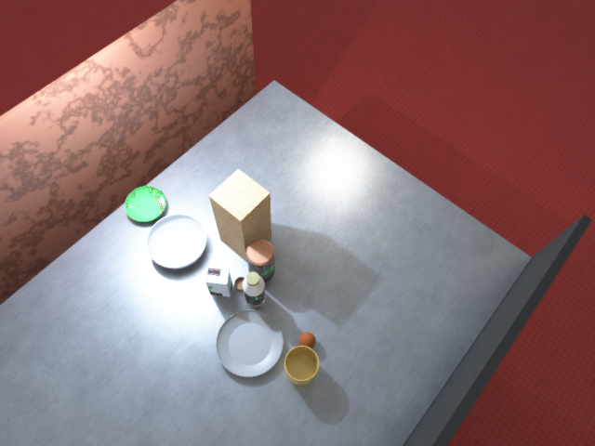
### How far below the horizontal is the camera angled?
around 63°

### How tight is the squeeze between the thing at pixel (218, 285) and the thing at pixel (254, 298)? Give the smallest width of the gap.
around 36 millimetres

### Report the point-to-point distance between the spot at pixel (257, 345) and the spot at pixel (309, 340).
around 127 millimetres

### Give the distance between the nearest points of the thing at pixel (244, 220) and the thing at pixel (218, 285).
around 65 millimetres

